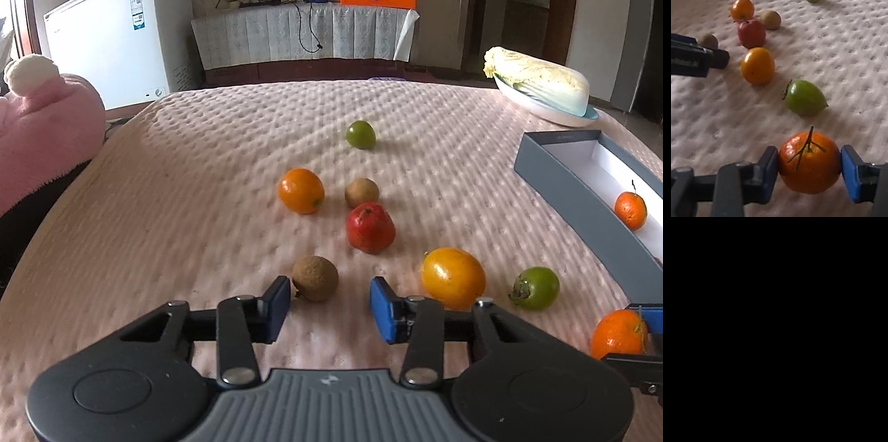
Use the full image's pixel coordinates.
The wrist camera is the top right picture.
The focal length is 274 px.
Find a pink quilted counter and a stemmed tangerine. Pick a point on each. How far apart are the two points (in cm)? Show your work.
Pink quilted counter: at (859, 36), depth: about 31.0 cm
Stemmed tangerine: at (809, 166), depth: about 12.5 cm
Difference in the image plane: about 11.2 cm
Depth difference = 31.0 - 12.5 = 18.5 cm
Straight-line distance = sqrt(difference in the image plane^2 + depth difference^2) = sqrt(11.2^2 + 18.5^2) = 21.6 cm
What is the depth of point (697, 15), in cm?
36.0
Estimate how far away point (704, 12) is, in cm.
36.7
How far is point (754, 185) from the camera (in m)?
0.092
